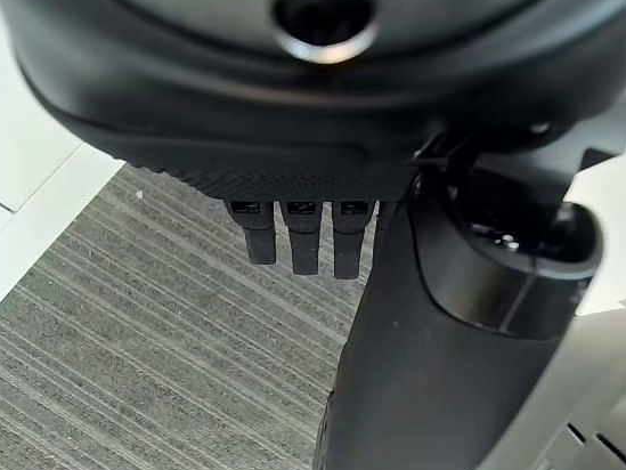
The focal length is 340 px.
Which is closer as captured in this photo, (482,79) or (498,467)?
(482,79)

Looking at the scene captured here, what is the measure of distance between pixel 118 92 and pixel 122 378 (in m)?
0.475

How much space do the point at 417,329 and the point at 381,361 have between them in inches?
0.50

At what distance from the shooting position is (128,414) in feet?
1.376

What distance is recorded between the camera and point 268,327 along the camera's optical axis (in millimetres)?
457

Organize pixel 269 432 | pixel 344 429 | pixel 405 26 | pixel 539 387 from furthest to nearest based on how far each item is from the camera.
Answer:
pixel 269 432, pixel 539 387, pixel 344 429, pixel 405 26

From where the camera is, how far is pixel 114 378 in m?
0.432

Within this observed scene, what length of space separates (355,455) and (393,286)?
1.93 inches

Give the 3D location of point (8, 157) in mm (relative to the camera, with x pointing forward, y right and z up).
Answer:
(482, -395, 99)

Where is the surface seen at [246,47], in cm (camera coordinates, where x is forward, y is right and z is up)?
(4.8, -0.8, 2.4)

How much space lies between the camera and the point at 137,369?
1.430ft

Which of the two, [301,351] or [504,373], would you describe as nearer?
[504,373]

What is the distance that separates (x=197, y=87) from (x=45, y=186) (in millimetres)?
563

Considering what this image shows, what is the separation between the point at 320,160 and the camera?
6.3 cm

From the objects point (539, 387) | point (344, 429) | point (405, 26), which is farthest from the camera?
point (539, 387)

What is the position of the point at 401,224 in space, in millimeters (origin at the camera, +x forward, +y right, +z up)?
(61, 16, 2)

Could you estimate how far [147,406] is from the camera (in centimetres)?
42.3

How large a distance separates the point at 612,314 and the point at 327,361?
36.0 centimetres

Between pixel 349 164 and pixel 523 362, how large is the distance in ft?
0.150

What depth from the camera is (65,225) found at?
0.491 metres

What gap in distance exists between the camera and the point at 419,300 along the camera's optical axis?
58mm

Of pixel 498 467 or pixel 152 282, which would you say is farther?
pixel 152 282

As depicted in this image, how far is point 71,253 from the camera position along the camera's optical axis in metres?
0.480
